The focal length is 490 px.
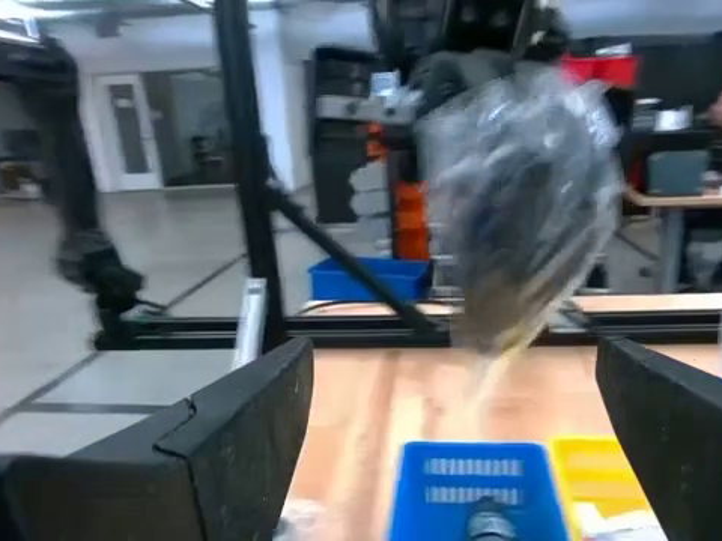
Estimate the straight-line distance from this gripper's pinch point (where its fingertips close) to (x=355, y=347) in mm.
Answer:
591

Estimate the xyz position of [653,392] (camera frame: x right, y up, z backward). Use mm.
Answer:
(51, -22, -80)

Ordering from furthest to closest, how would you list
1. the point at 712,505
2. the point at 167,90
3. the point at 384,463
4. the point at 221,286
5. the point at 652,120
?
the point at 167,90
the point at 221,286
the point at 652,120
the point at 384,463
the point at 712,505

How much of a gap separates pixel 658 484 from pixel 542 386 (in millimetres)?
507

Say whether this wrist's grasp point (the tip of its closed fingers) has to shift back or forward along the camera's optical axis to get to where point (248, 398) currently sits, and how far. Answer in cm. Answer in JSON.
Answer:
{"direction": "back", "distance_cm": 3.2}

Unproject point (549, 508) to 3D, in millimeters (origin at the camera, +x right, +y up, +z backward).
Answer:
(134, -169, -332)

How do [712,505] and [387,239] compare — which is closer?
[712,505]

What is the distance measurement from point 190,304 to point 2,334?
1.024m

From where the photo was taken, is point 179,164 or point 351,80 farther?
point 179,164

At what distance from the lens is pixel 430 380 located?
1.933 feet

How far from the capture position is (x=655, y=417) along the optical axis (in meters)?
0.080

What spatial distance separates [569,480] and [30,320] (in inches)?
140.11

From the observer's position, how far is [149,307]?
781mm

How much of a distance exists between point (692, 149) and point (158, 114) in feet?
16.640

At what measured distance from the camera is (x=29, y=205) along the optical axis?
5631 mm

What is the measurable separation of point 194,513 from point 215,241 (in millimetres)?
4667

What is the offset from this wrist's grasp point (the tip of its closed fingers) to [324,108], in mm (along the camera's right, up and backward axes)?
(-38, 96, -127)

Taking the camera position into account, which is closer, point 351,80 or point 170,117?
point 351,80

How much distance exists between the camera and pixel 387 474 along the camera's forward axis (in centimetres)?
44.2

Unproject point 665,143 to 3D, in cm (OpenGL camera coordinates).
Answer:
(127.5, 53.4, -192.2)

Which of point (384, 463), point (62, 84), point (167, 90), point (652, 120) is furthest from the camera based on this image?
point (167, 90)

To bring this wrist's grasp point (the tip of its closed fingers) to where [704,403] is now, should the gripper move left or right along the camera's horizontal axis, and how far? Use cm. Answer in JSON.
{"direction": "right", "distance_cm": 3.1}

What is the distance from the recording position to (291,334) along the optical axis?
2.331 feet

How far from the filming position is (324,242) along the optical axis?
65.2cm

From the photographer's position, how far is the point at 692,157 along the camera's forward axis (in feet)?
6.197

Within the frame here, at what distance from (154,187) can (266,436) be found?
6.109m

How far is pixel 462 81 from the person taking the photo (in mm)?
222
